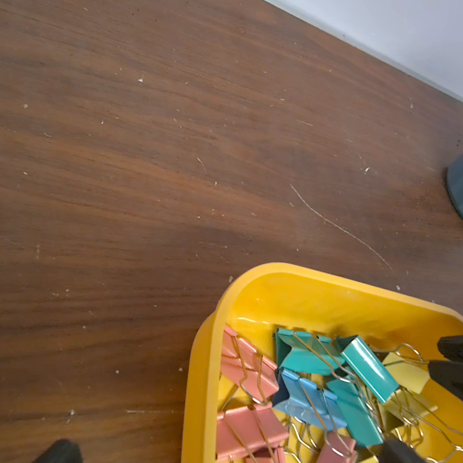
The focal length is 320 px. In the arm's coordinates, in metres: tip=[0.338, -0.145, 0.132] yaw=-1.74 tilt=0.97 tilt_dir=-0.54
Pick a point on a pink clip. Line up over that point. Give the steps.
Pink clip: at (249, 369)
Where the gripper would land: (135, 431)
Error right in the image ≈ 0.069 m
Error up in the image ≈ 0.034 m
Image right, in the arm's axes = (cos(yaw), sin(yaw)) = (cos(-1.74), sin(-1.74)) = (-0.168, -0.986)
Image up, in the arm's axes = (-sin(yaw), cos(yaw)) = (0.986, -0.168)
Move = error right · image right + error up · image up = 0.069 · (-0.168, -0.986) + 0.034 · (0.986, -0.168) = (0.022, -0.074) m
Target = tip + move = (0.338, -0.145) + (0.022, -0.074) = (0.360, -0.219) m
Distance to move = √(0.022² + (-0.074)²) = 0.077 m
Lined up before the move (within 0.02 m)? 0.077 ≥ 0.02, so no
